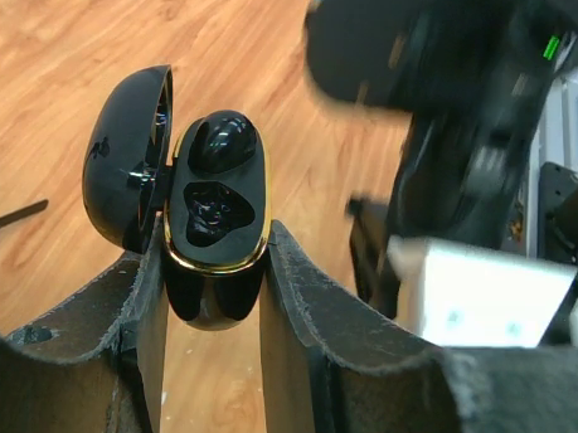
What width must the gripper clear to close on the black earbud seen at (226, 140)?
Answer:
around 1.5 cm
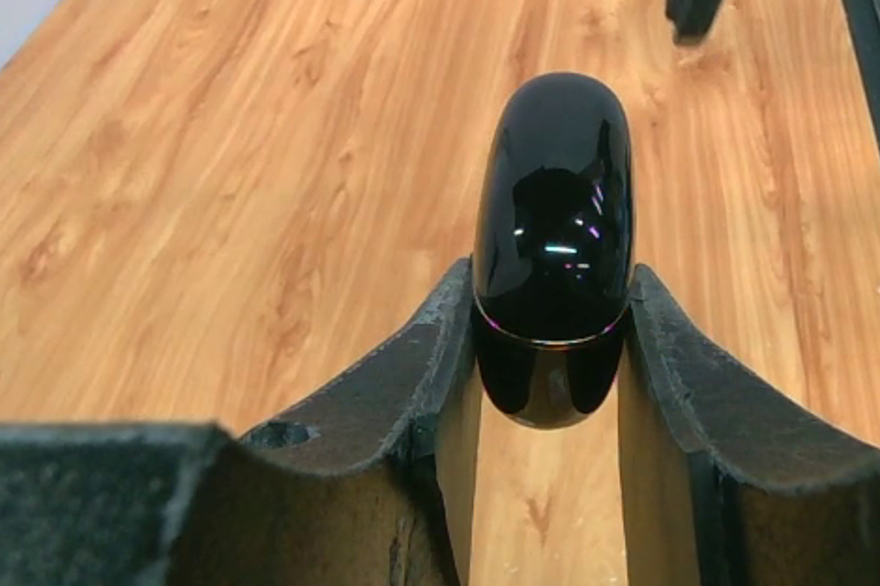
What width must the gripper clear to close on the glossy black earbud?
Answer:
around 2.3 cm
